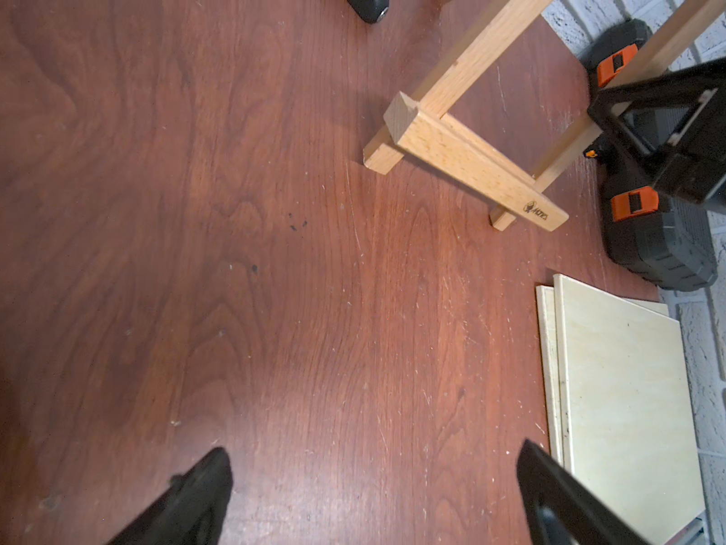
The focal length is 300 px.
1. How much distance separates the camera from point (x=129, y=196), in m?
About 0.151 meters
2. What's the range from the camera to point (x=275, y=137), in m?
About 0.195 meters
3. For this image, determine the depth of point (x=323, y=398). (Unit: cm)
About 18.3 centimeters
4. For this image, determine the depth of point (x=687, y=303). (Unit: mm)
About 557 millimeters
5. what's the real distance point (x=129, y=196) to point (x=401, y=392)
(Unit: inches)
About 7.5 inches
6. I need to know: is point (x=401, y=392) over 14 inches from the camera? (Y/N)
N
